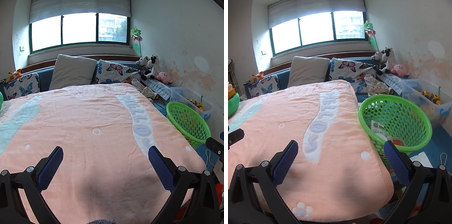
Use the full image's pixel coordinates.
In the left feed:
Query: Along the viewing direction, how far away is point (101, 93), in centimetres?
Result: ~53.6 cm
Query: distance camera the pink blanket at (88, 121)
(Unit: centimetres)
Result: ~35.2 cm
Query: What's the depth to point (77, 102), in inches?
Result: ~17.7 in
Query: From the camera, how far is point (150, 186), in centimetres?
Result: ~17.6 cm
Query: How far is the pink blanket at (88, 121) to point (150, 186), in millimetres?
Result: ~275 mm
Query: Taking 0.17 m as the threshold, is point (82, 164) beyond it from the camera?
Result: yes
